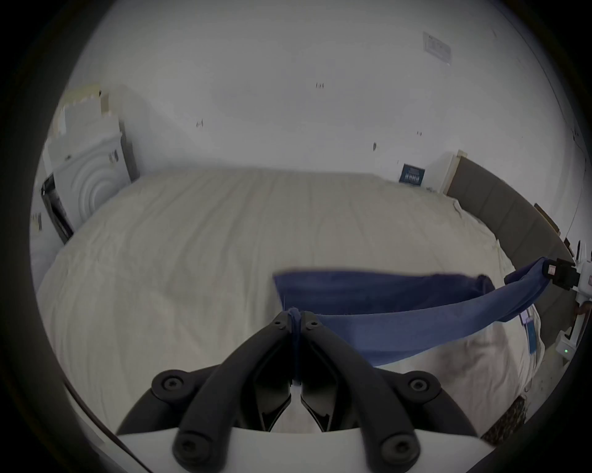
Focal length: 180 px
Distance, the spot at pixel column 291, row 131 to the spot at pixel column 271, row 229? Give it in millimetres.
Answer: roughly 623 mm
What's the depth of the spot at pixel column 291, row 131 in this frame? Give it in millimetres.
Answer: I'd estimate 789 mm.
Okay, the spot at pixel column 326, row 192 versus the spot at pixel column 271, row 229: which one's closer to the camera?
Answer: The spot at pixel column 271, row 229 is closest.
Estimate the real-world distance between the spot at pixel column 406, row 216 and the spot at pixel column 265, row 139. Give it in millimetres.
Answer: Around 763 mm, point to point.
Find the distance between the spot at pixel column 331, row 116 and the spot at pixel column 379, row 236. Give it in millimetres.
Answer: 666 mm or so.
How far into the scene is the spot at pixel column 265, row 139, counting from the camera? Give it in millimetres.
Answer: Looks like 814 mm.
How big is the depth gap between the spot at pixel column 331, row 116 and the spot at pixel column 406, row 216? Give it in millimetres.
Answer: Roughly 168 mm farther from the camera.
